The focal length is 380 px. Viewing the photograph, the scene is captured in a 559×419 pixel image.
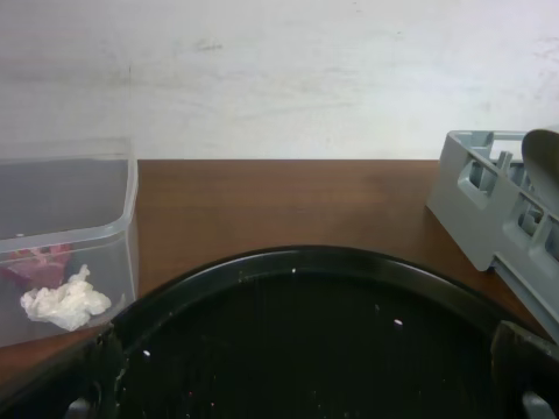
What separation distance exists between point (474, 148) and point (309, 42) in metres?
0.272

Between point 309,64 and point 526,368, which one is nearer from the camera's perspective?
point 526,368

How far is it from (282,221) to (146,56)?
30.0 centimetres

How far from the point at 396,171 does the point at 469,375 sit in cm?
38.1

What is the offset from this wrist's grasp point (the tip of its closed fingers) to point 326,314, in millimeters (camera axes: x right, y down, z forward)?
(34, 57, 228)

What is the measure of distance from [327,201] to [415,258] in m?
0.148

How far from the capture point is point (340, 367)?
0.913 feet

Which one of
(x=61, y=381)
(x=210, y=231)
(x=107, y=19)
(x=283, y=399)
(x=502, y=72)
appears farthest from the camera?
(x=502, y=72)

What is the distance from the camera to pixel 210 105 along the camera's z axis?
22.48 inches

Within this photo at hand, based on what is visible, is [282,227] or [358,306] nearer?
[358,306]

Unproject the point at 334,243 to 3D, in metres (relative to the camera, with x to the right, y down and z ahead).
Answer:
(0.063, 0.039, 0.423)

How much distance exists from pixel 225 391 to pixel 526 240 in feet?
0.935

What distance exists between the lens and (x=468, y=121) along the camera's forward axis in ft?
2.008

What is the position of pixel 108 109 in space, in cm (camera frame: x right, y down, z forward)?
(-24.4, -14.3, 56.3)

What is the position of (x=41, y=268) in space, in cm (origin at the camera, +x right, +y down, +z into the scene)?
(-15.5, 3.8, 25.8)

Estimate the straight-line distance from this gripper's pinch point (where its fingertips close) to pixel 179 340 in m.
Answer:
0.229

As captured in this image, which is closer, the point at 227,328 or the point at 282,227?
the point at 227,328

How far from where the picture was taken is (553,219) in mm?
289

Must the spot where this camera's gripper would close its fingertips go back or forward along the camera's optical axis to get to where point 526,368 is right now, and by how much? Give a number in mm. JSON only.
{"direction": "back", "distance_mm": 19}

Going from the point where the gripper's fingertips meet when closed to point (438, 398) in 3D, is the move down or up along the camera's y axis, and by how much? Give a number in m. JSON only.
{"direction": "down", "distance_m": 0.100}

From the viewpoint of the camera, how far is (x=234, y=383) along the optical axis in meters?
0.267

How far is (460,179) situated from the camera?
0.426 metres

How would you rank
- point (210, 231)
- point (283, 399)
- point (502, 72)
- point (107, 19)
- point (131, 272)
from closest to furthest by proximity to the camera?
point (283, 399) < point (131, 272) < point (210, 231) < point (107, 19) < point (502, 72)

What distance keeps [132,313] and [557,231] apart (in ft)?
1.147

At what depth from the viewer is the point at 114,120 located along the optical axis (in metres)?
0.572

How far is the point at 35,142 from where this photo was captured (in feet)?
1.900

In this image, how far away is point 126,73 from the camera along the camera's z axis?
1.774ft
